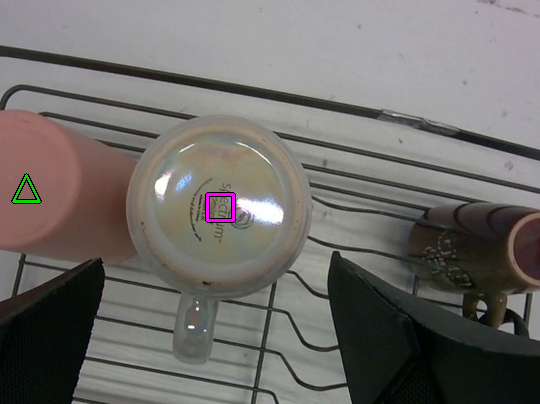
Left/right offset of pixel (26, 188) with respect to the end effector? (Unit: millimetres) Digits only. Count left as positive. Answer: 80
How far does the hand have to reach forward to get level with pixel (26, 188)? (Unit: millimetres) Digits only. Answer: 38
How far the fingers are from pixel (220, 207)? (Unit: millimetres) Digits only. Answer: 40
